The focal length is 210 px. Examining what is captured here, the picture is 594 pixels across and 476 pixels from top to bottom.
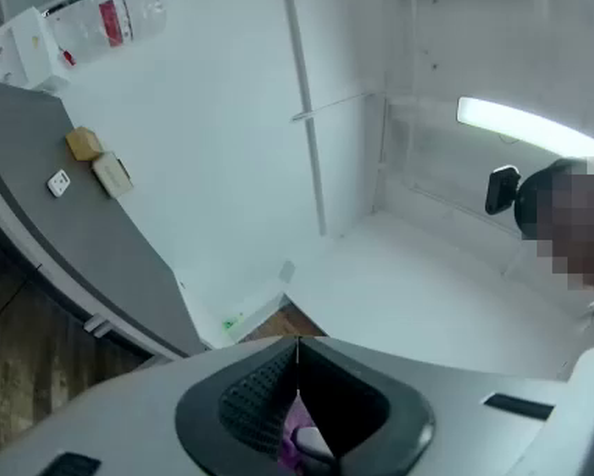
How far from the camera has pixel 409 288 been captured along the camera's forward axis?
182.8 cm

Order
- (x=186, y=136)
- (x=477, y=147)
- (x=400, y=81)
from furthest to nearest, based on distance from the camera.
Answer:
(x=400, y=81) → (x=477, y=147) → (x=186, y=136)

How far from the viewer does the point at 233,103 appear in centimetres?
109.6

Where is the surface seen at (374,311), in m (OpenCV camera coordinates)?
(0.683, 0.654, 1.750)

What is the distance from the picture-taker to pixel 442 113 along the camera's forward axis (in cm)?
156.8

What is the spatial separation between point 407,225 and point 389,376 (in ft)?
8.639

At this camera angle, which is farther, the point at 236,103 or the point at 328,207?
the point at 328,207

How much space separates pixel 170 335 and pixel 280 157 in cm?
130.3

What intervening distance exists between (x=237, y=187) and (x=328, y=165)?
0.831m

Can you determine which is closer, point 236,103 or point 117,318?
point 117,318

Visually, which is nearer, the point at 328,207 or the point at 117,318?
the point at 117,318

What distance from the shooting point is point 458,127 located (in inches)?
59.82

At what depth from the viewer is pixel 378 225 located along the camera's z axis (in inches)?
95.39

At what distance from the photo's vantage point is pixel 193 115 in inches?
38.92

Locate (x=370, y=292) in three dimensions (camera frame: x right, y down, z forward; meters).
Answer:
(0.684, 0.509, 1.882)

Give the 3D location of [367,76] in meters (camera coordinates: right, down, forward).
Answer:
(0.640, -1.460, 1.574)

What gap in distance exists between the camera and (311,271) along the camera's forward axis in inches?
84.45

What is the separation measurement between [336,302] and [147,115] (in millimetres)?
1951

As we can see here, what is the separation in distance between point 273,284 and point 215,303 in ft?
1.962

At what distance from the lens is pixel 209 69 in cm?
91.6

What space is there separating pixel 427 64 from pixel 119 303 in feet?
8.701

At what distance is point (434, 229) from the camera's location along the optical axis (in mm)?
2170

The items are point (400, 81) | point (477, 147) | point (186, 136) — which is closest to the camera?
point (186, 136)
